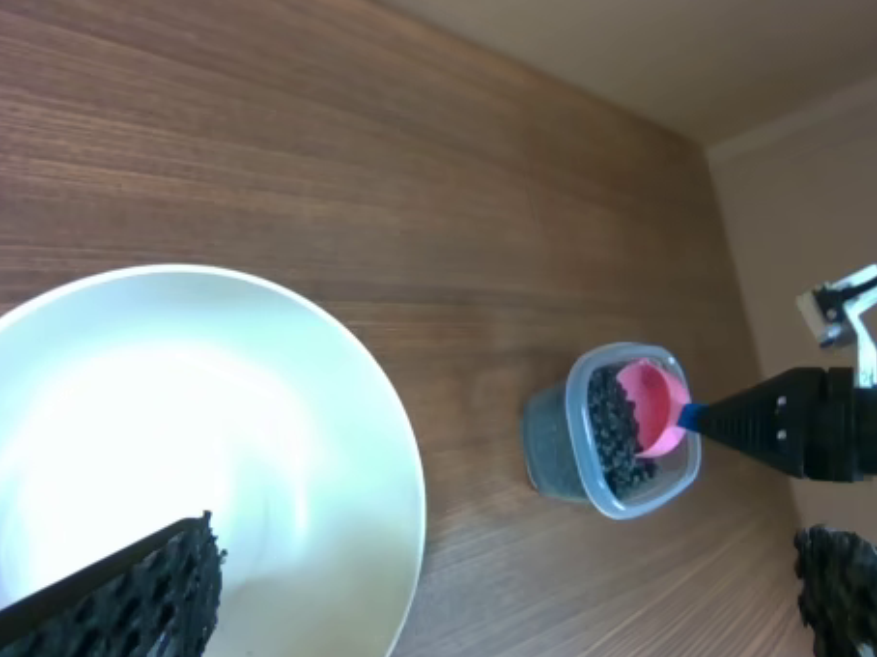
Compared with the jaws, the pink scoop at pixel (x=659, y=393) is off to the right.
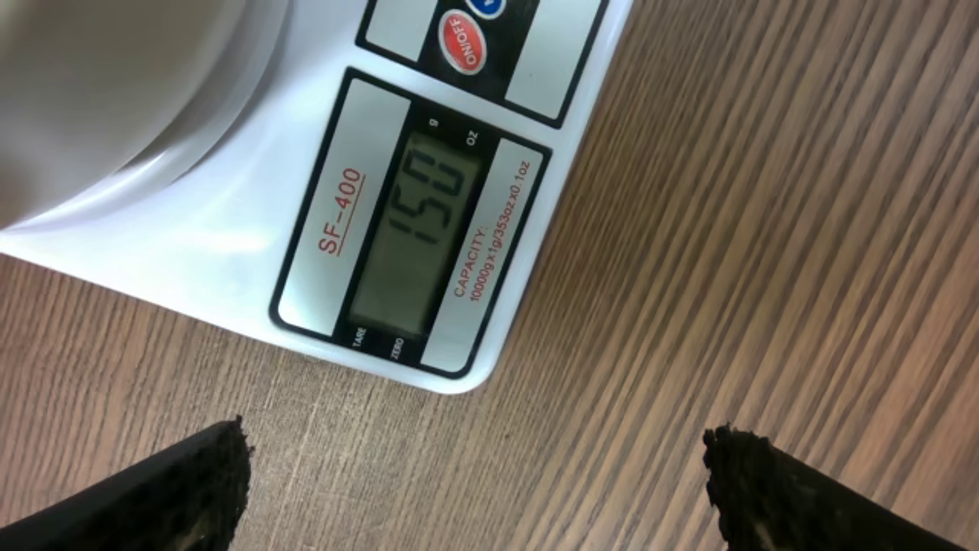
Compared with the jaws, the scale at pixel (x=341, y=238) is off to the left.
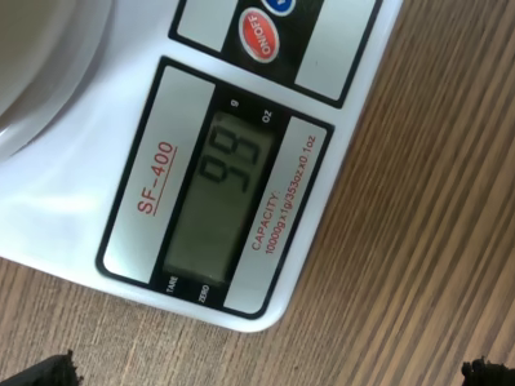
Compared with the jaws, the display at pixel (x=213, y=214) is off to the left.
